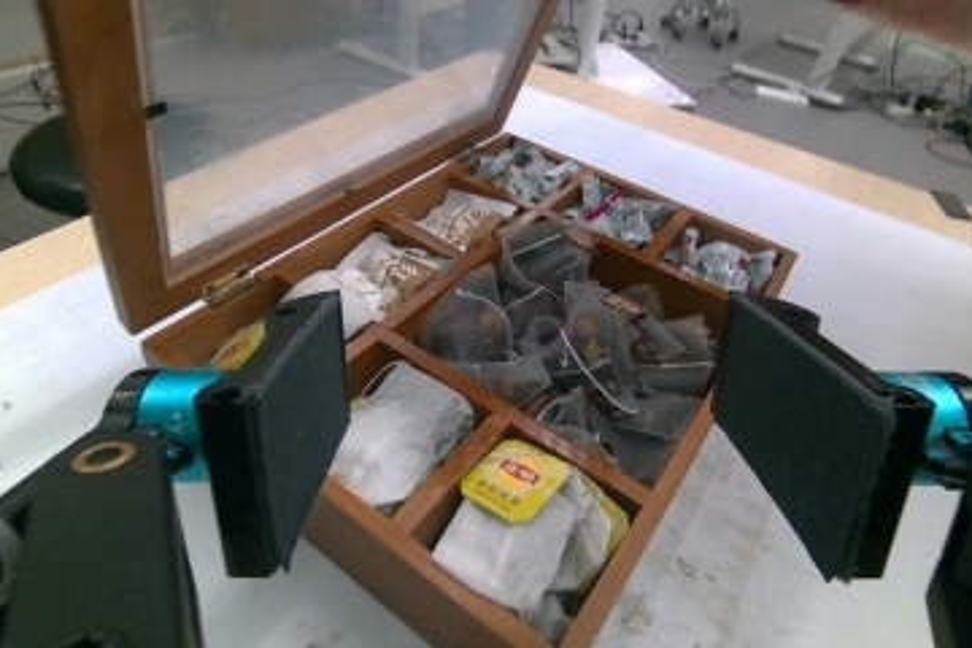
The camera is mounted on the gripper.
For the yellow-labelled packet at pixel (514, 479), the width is 1.0 inches.
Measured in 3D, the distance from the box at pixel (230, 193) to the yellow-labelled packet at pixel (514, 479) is 5.8 inches.
